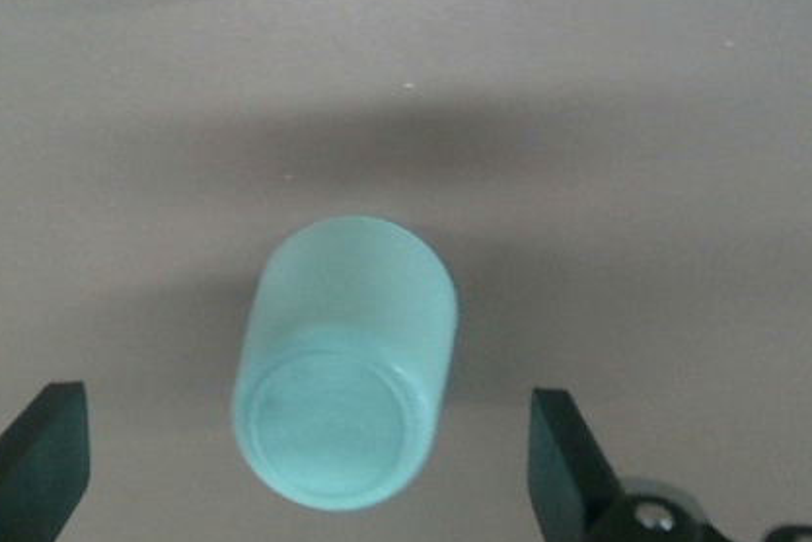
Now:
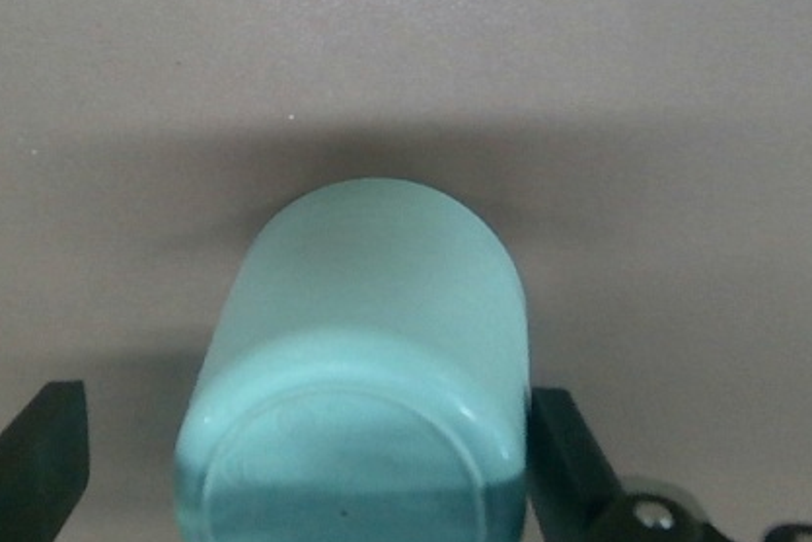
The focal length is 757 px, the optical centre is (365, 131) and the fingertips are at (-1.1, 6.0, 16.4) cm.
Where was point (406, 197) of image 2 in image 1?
[377, 231]
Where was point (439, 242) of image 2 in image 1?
[396, 264]
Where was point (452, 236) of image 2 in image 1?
[406, 260]
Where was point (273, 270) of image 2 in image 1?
[280, 278]
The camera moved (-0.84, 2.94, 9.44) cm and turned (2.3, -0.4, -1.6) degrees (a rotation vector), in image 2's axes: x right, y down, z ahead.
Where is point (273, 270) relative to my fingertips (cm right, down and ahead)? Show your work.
In image 1: (280, 278)
Lens distortion: small
With the camera's turn undone = (280, 278) rotated by (-2.3, 0.4, 1.6) degrees = (280, 307)
Disparity in y = 307 - 270 = 37 px
Pixels from centre = 307 - 131 = 176 px
Depth = (focal length * move down - pixels from centre * move ahead) / disparity = (757 * 2.94 - 176 * 9.44) / 37 = (2225.58 - 1661.44) / 37 = 564.14 / 37 = 15.2 cm
Right of the camera = (x - centre x) * depth / focal length = (273 - 365) * 15.2 / 757 = -1.8 cm
Down from the camera = (y - centre y) * depth / focal length = (270 - 131) * 15.2 / 757 = 2.8 cm
Offset = (right, down, depth) - fingertips = (-1.8, 2.8, 15.2) - (-1.1, 6.0, 16.4) = (-0.7, -3.2, -1.2) cm
Between the fingers? no
